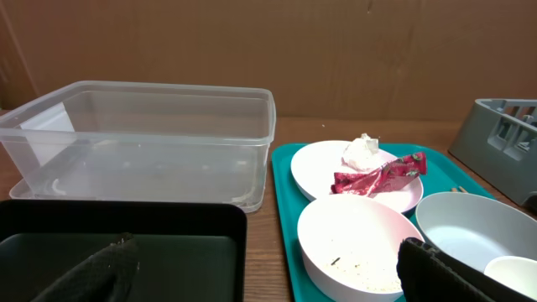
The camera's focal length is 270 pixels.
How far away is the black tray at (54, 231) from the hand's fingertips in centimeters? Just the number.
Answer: 31.4
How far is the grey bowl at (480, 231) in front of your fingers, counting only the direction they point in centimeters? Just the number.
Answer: 17.0
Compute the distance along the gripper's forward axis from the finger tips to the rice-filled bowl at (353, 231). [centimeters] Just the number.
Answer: 16.4
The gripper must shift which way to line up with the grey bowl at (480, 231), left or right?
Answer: right
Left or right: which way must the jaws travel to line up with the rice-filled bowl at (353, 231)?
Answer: right
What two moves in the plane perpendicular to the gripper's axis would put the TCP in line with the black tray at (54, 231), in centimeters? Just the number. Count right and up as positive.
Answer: (-23.5, -13.6)
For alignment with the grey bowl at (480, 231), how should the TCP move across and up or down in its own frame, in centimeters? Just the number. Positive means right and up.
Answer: (24.4, -14.7)
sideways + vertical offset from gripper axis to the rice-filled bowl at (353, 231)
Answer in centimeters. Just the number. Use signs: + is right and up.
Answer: (9.5, -14.1)
